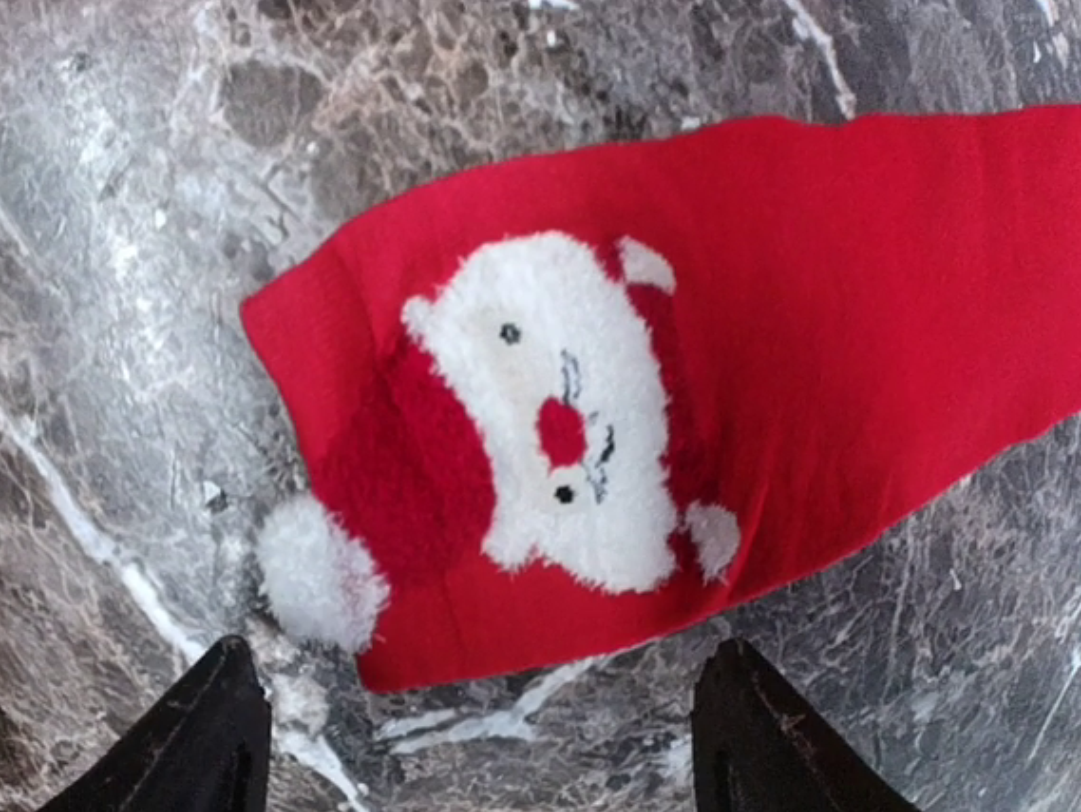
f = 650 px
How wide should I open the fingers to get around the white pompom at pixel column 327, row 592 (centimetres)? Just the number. 1.7
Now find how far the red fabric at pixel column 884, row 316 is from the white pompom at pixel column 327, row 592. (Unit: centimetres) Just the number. 10.9
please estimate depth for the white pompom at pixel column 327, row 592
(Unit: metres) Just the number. 0.094
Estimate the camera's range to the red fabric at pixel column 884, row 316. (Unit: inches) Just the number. 4.1
